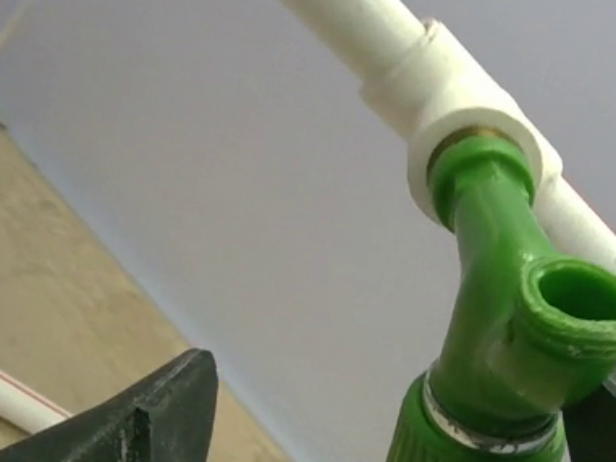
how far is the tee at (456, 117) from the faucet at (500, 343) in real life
9.2 centimeters.

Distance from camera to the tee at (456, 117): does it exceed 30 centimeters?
No.

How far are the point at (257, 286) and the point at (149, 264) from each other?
12.5 centimeters.

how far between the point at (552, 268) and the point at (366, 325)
59.0 centimeters.

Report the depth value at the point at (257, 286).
72.6 centimeters.

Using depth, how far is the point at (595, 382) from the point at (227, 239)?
64.4 centimeters.

